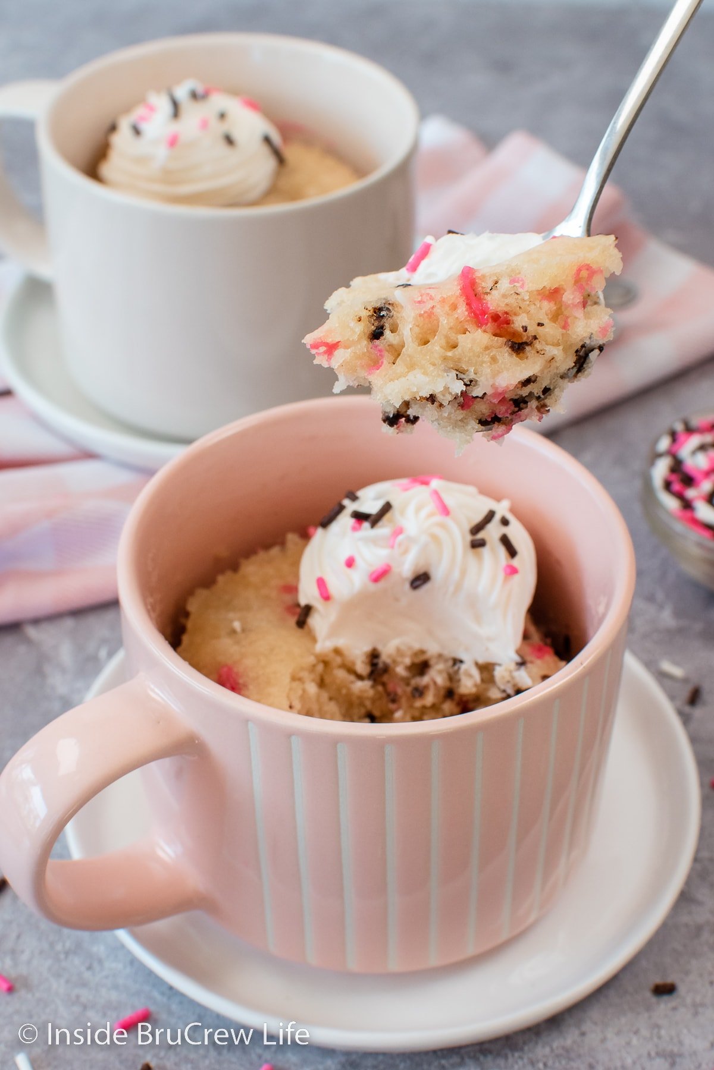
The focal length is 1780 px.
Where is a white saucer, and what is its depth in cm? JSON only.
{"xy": [483, 982], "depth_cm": 36.0}
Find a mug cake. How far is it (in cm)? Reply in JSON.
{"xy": [380, 610], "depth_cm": 38.4}
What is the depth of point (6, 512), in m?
0.475
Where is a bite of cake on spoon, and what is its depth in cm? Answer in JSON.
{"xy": [472, 331], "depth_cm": 34.2}
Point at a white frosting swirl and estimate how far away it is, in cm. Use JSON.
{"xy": [434, 549], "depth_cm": 38.1}
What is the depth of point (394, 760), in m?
0.325
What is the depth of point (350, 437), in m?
0.401
